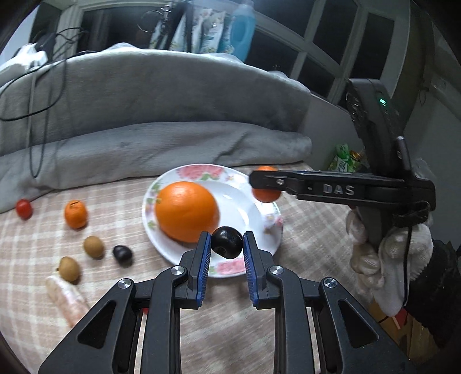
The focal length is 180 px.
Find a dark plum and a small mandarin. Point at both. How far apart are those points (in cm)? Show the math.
Dark plum: at (227, 241), depth ≈ 11.9 cm
Small mandarin: at (75, 214), depth ≈ 15.7 cm
Offset across the image ≈ 18.6 cm
Depth offset = 15.7 − 11.9 = 3.8 cm
Total distance = √(offset across the image² + depth offset²) = √(18.6² + 3.8²) = 19.0 cm
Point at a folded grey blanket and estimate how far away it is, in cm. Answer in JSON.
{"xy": [161, 109], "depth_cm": 26.2}
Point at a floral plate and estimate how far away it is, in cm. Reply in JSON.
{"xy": [259, 214], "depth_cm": 24.9}
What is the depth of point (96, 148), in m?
0.20
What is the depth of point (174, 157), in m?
0.28
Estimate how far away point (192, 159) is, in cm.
29.9
